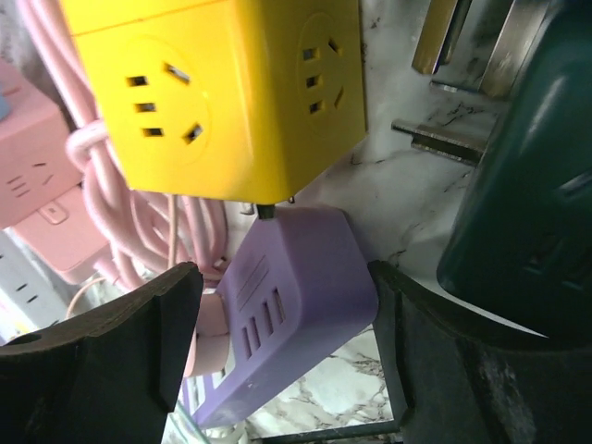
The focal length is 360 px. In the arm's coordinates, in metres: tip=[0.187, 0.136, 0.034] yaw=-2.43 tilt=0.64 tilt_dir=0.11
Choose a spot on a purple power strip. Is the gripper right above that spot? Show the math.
Purple power strip: at (297, 289)
Where the gripper would land: (283, 271)
Offset right in the image ~ 0.021 m
Offset up in the image ~ 0.017 m (measured in the arm's xy plane; from this camera angle, the point appears below the landing spot)
Image right, in the arm's axes = (cos(yaw), sin(yaw)) = (cos(-2.43), sin(-2.43)) = (-0.757, -0.653)
Image up, in the arm's axes = (-sin(yaw), cos(yaw)) = (0.653, -0.757)
Move = offset right * image right + offset up * image up = 0.021 * (-0.757, -0.653) + 0.017 * (0.653, -0.757) = (-0.005, -0.027) m
New position = tip + move = (0.187, 0.136) + (-0.005, -0.027) = (0.182, 0.109) m
Distance to move = sqrt((-0.005)**2 + (-0.027)**2) = 0.027 m
Lined up (within 0.02 m)? 0.027 >= 0.02, so no
